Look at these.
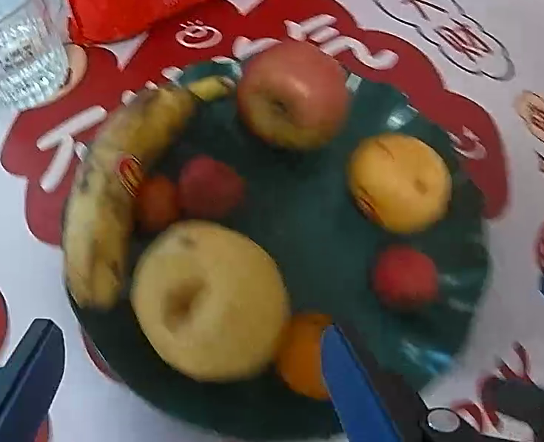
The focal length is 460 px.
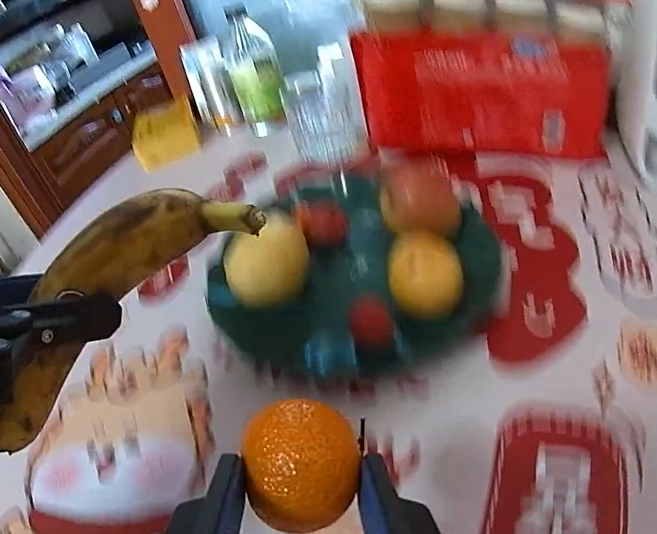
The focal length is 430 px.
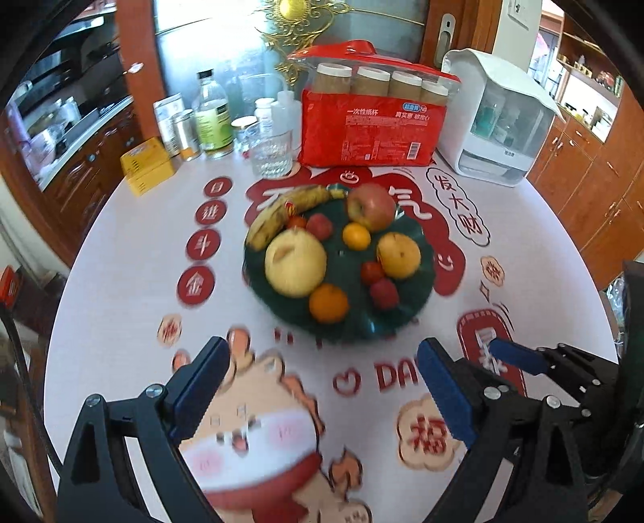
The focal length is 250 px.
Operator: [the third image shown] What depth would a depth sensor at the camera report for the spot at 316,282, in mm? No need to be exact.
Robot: 256mm.
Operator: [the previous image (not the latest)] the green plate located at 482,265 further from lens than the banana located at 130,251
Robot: Yes.
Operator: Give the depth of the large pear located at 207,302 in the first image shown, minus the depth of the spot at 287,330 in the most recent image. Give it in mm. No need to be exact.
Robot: -82mm.
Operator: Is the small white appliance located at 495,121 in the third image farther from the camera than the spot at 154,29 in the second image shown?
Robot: No.
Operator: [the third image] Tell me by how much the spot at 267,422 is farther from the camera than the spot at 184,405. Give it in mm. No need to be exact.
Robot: 141mm.
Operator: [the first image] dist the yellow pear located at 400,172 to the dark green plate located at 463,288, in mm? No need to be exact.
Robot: 73mm.
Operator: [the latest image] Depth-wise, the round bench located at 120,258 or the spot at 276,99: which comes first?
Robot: The round bench located at 120,258.
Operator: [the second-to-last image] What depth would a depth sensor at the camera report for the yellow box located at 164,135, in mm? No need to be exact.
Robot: 602mm.
